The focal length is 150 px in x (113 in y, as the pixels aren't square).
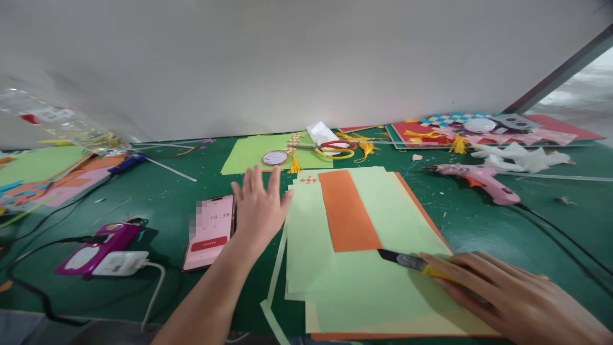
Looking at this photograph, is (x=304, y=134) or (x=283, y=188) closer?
(x=283, y=188)

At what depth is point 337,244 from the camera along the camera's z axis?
0.24m

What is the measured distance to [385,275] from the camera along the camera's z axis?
0.675 ft

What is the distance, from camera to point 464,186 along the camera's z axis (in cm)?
29.7

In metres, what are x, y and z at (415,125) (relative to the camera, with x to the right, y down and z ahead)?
(0.332, -0.187, 0.446)

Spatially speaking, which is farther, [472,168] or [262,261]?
[472,168]

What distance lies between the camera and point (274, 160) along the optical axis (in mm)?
413

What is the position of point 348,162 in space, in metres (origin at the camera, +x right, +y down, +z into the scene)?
(0.114, -0.036, 0.385)

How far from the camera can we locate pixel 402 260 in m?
0.21

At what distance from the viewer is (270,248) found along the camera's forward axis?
9.82 inches

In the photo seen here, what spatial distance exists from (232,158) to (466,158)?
0.61m

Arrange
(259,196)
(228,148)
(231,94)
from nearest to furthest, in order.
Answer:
1. (259,196)
2. (228,148)
3. (231,94)

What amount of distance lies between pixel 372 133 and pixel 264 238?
0.47 meters

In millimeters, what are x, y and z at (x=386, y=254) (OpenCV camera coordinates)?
(123, 162, 222)

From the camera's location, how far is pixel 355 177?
337 millimetres

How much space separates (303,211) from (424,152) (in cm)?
35.9

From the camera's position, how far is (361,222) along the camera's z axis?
0.26 metres

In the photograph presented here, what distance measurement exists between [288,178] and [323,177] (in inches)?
3.40

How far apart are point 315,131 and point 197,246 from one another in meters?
0.44

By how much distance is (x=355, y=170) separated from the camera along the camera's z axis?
1.175 feet

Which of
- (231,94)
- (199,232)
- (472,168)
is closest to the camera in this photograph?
(199,232)

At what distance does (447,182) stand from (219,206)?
1.581 ft

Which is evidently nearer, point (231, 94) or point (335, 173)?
point (335, 173)
